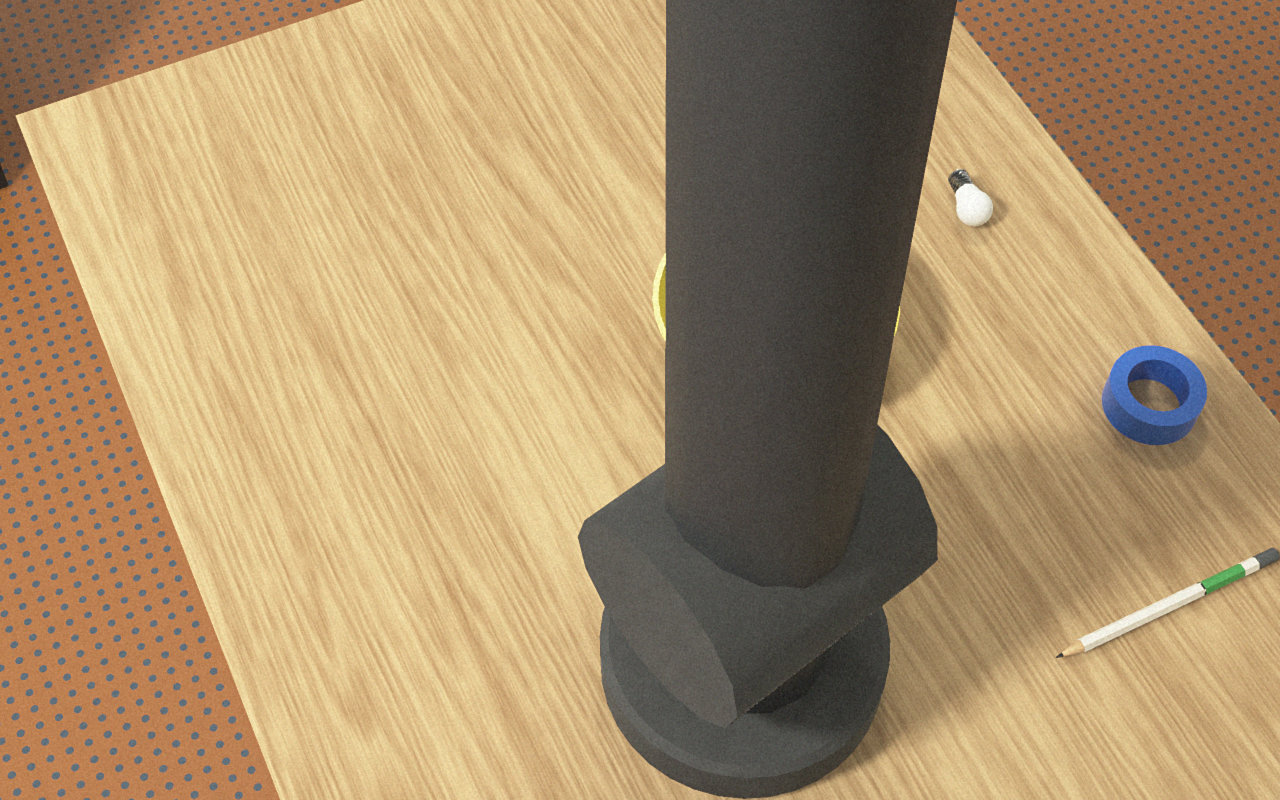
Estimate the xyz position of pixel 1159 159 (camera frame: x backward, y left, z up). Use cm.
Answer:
(-192.6, -57.3, 26.5)

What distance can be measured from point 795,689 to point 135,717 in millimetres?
957

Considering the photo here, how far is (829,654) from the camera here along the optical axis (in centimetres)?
80.6

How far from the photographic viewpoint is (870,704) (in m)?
0.80

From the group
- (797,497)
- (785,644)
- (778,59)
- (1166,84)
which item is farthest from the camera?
(1166,84)

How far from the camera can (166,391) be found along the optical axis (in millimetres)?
923

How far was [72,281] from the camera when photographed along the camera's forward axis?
1827mm

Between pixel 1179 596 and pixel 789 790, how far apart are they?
0.22m

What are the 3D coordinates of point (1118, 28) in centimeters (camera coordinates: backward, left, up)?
(-203.2, -55.7, 43.2)

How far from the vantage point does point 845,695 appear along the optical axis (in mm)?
796

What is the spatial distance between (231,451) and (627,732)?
0.852 feet

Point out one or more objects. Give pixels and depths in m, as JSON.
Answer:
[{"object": "bulb", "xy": [970, 199], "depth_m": 0.971}]

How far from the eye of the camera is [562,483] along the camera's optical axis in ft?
2.93

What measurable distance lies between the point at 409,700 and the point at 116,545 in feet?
3.01

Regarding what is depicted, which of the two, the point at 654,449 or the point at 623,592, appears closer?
the point at 623,592

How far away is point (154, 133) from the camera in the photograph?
101.8cm

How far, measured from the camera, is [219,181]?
1.00 metres

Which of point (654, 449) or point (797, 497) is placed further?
point (654, 449)
